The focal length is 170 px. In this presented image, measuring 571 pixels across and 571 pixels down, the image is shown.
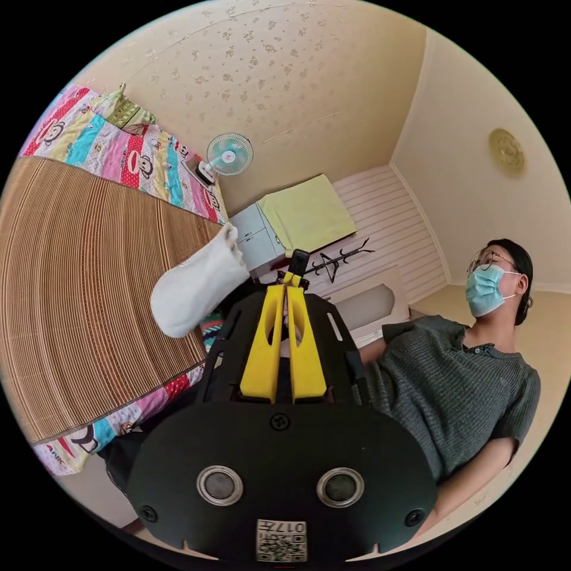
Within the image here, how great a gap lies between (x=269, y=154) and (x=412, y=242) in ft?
7.584

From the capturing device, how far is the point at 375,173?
2.063 m

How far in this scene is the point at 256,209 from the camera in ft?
6.788

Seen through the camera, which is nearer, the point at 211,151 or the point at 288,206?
the point at 211,151

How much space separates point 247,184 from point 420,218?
262.8 cm

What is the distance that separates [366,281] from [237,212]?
2.065 meters

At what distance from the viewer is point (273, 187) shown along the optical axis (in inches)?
76.47

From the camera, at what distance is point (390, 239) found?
6.998 feet

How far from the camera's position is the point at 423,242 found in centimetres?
207.3

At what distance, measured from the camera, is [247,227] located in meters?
2.105

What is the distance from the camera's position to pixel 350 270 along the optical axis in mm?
2259

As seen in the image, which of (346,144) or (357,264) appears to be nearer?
(346,144)

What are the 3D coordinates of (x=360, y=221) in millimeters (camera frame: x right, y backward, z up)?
(1045, -2170, 1007)

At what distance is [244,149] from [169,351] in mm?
1345

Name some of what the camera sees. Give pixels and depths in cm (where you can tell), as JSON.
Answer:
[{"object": "coat rack", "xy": [338, 259], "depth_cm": 222.8}, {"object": "yellow cloth", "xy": [306, 214], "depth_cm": 203.4}, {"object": "person", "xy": [452, 380]}, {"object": "white pants", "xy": [196, 288]}, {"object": "small fan", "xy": [229, 153], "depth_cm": 95.3}, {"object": "colourful sheet", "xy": [119, 148]}]

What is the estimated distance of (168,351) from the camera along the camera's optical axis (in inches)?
18.27

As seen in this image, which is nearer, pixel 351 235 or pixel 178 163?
pixel 178 163

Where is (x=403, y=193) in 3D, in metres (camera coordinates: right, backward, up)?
(1.846, -2.031, 1.574)
